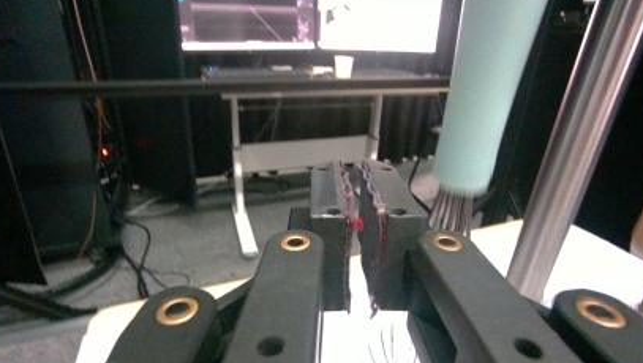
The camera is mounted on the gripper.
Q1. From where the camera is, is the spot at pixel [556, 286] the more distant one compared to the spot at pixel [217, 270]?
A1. nope

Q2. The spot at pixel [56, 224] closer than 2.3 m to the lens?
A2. yep

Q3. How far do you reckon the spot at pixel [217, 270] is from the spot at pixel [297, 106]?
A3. ~0.95 m

